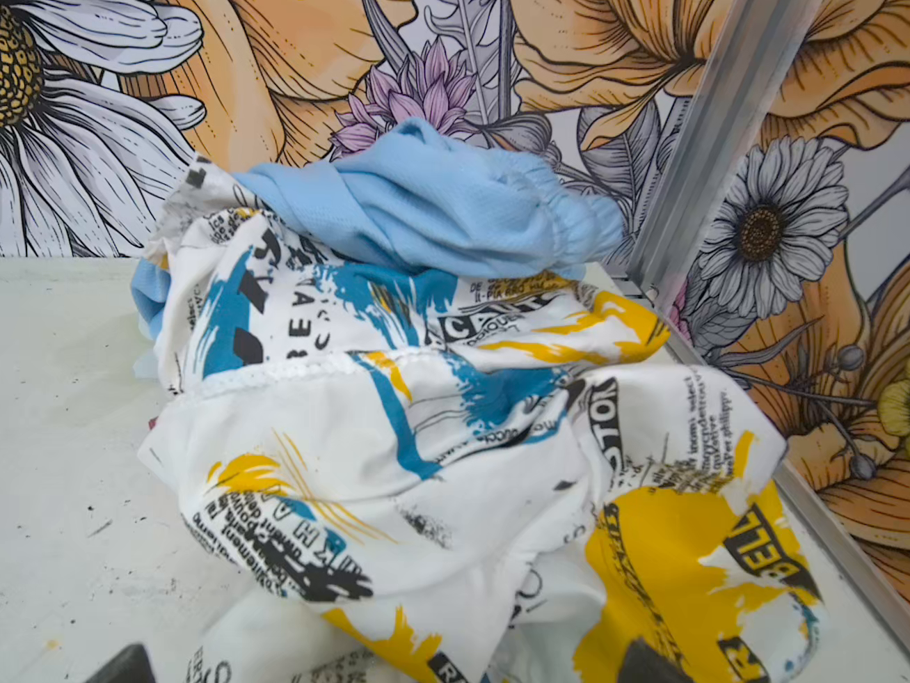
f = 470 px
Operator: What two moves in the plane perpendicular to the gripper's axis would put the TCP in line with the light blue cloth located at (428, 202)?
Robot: Right 0.7in and up 2.8in.
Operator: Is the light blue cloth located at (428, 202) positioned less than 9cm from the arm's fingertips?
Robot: No.
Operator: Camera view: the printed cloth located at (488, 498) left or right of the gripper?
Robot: Right.
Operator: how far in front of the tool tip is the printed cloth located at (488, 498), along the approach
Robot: Roughly 1.8in.
